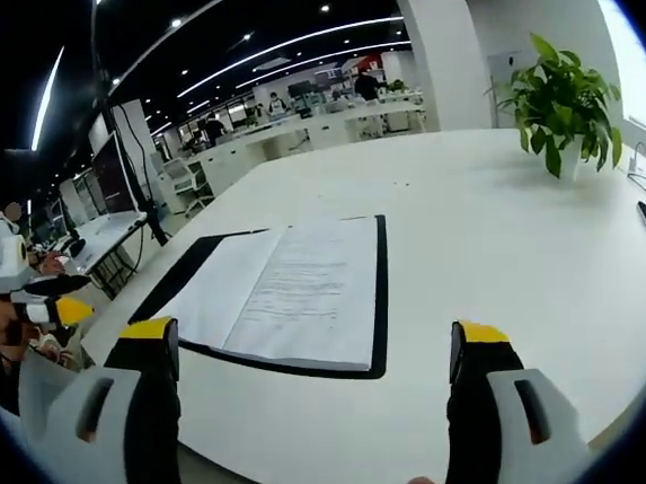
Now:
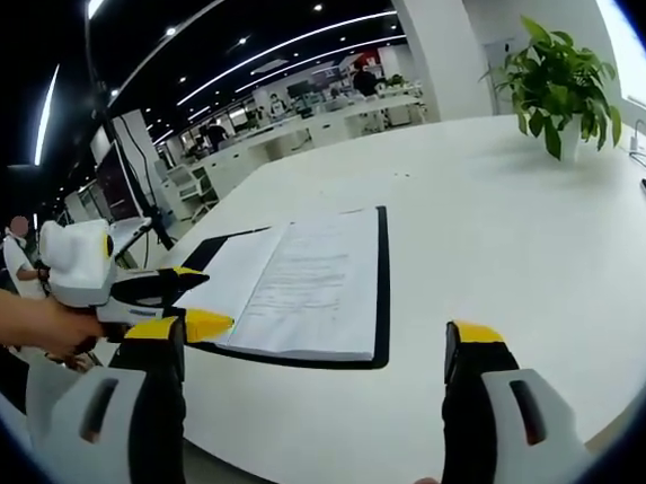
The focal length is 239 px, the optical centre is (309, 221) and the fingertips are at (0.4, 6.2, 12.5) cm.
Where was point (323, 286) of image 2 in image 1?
[320, 293]
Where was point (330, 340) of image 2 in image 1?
[328, 349]
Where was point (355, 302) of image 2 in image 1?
[353, 312]
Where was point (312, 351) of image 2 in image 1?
[309, 359]
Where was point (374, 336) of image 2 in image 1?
[372, 347]
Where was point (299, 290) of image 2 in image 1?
[296, 297]
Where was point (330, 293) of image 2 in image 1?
[328, 302]
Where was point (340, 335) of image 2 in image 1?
[338, 344]
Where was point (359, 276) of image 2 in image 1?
[357, 286]
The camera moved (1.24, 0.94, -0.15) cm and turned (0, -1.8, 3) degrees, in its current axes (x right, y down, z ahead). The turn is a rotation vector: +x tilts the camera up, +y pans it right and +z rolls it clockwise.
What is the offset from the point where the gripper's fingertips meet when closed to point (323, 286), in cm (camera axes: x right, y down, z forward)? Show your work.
Match in image 1: (320, 293)
Lens distortion: small
With the camera's turn undone = (320, 293) rotated by (0, 1.8, -3) degrees = (331, 292)
Parallax in x = 331 − 323 = 8 px, too small to triangulate
Depth ≈ 31.2 cm
Right of the camera = (x − centre x) × depth / focal length = (323 − 309) × 31.2 / 239 = 1.8 cm
Down from the camera = (y − centre y) × depth / focal length = (286 − 221) × 31.2 / 239 = 8.5 cm
From the fingertips = (right, down, depth) − fingertips = (1.8, 8.5, 31.2) − (0.4, 6.2, 12.5) = (1.4, 2.3, 18.7) cm
Between the fingers? no
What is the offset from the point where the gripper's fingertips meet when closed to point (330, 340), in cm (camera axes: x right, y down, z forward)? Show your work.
Match in image 1: (328, 349)
Lens distortion: too large to triangulate
Depth ≈ 23.2 cm
Right of the camera ≈ 2.3 cm
Down from the camera ≈ 12.7 cm
From the fingertips = (right, down, depth) − fingertips = (2.3, 12.7, 23.2) − (0.4, 6.2, 12.5) = (1.9, 6.5, 10.7) cm
Between the fingers? no
